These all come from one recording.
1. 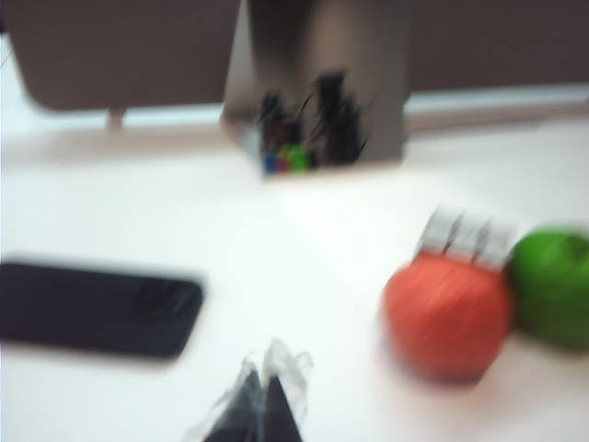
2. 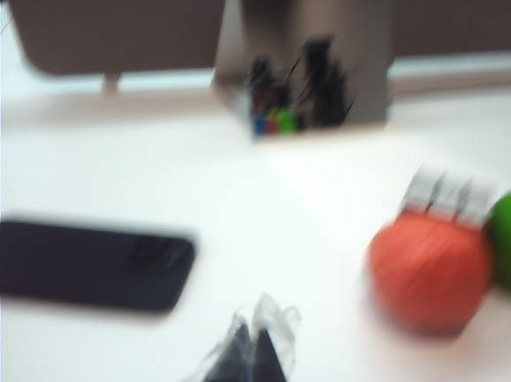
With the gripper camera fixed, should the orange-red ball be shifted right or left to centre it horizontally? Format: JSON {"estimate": "left"}
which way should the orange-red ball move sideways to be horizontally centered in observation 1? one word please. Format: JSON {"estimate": "left"}
